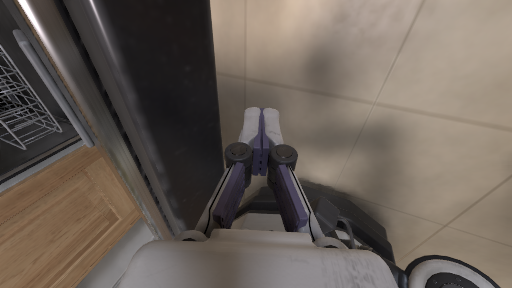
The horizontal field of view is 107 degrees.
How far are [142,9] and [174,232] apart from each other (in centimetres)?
20.7

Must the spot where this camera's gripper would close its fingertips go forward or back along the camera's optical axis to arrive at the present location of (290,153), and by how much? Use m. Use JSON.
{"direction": "back", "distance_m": 0.036}

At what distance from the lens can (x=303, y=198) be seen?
0.268 ft

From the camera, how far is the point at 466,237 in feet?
1.736

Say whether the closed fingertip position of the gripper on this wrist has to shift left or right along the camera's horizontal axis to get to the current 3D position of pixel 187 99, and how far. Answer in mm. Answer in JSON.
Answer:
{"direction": "left", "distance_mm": 43}

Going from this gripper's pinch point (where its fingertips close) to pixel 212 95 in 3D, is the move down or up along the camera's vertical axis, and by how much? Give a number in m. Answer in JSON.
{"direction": "up", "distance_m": 0.022}

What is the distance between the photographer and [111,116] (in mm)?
117

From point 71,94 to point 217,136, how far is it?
0.271 ft

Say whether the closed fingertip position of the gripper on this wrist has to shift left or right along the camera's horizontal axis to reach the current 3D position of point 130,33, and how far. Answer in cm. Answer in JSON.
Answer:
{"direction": "left", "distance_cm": 5.4}

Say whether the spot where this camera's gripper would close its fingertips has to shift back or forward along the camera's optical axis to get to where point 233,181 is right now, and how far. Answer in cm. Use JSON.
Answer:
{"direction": "back", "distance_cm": 4.9}

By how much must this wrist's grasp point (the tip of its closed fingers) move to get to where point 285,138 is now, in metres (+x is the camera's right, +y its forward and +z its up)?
(0.082, 0.424, 0.008)

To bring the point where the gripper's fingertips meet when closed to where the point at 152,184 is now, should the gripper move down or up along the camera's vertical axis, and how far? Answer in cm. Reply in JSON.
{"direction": "down", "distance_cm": 4.1}

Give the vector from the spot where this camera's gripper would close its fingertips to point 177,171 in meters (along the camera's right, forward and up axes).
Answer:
(-0.056, -0.006, -0.027)

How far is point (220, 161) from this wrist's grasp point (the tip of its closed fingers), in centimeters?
4.6

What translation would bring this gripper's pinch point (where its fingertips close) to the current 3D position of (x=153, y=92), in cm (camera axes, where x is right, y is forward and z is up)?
(-5.4, -4.2, 1.7)

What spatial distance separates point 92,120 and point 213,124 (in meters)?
0.069

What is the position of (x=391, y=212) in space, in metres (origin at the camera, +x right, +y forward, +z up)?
(0.405, 0.575, -0.205)

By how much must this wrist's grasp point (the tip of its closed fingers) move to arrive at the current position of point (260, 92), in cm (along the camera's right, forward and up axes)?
(0.8, 36.7, 12.6)

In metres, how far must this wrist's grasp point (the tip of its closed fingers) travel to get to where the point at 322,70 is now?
0.348

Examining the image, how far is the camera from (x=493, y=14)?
0.286 meters
